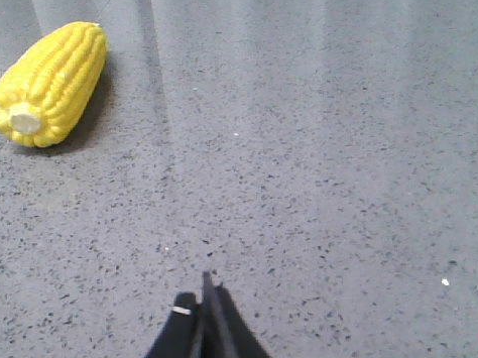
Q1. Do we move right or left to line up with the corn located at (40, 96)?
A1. Looks like left.

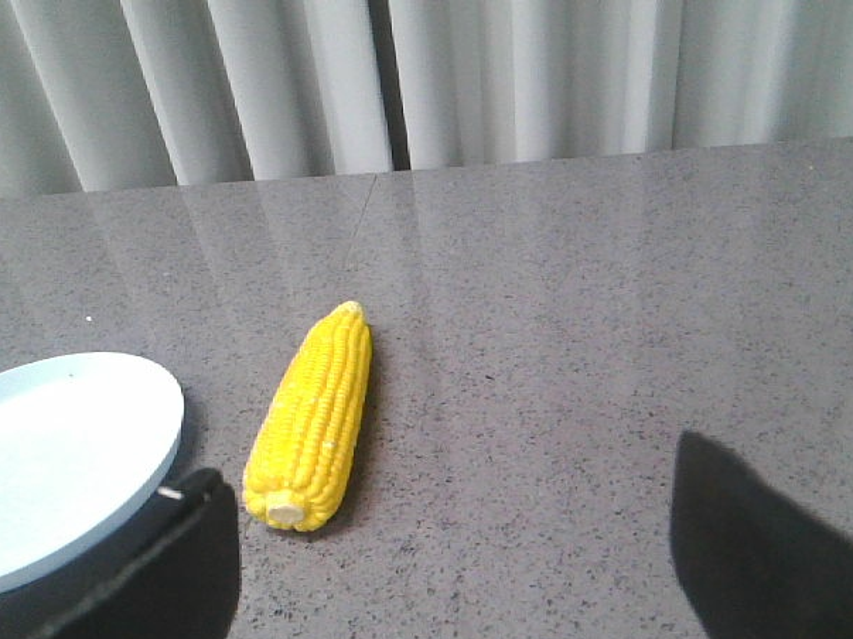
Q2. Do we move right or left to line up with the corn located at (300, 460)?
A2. Looks like left.

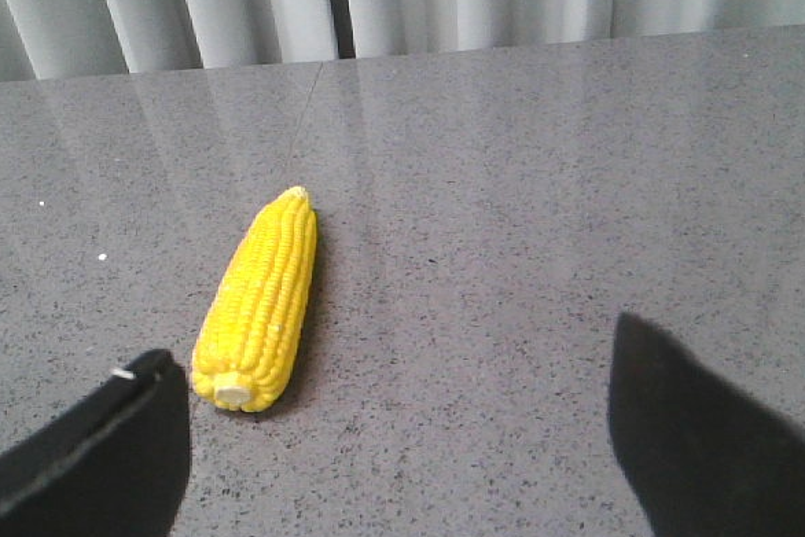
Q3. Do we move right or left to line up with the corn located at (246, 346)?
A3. Looks like left.

